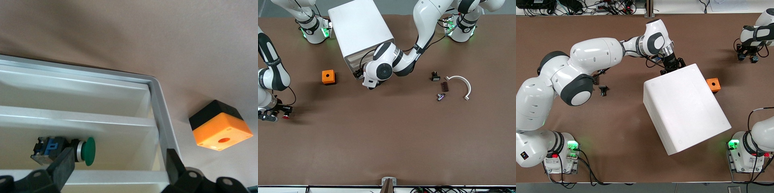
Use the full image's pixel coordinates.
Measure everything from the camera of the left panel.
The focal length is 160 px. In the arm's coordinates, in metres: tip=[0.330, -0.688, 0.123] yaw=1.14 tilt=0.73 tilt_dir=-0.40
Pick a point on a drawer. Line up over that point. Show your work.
Drawer: at (80, 104)
Spot straight below the gripper: (120, 157)
Gap right in the picture ~ -0.071 m
Gap up in the picture ~ -0.040 m, after correcting for the viewing angle (in raw pixels, the point is above the landing spot)
Picture right, in the arm's axes = (cos(yaw), sin(yaw)) = (cos(1.14), sin(1.14)) = (0.418, 0.909)
Picture up, in the arm's axes = (-sin(yaw), cos(yaw)) = (-0.909, 0.418)
Move = gap right * picture right + gap up * picture up = -0.071 * (0.418, 0.909) + (-0.040) * (-0.909, 0.418) = (0.007, -0.081) m
New position = tip + move = (0.330, -0.688) + (0.007, -0.081) = (0.337, -0.769) m
Length of the move = sqrt(0.007**2 + (-0.081)**2) = 0.081 m
Lined up to begin with (within 0.02 m)? 0.081 >= 0.02, so no
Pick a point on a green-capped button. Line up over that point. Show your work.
Green-capped button: at (89, 151)
Spot straight below the gripper: (120, 157)
Gap right in the picture ~ -0.045 m
Gap up in the picture ~ -0.039 m, after correcting for the viewing angle (in raw pixels, the point is above the landing spot)
Picture right, in the arm's axes = (cos(yaw), sin(yaw)) = (cos(1.14), sin(1.14)) = (0.418, 0.909)
Picture up, in the arm's axes = (-sin(yaw), cos(yaw)) = (-0.909, 0.418)
Move = gap right * picture right + gap up * picture up = -0.045 * (0.418, 0.909) + (-0.039) * (-0.909, 0.418) = (0.017, -0.057) m
New position = tip + move = (0.330, -0.688) + (0.017, -0.057) = (0.347, -0.745) m
Length of the move = sqrt(0.017**2 + (-0.057)**2) = 0.059 m
Lined up to begin with (within 0.02 m)? 0.059 >= 0.02, so no
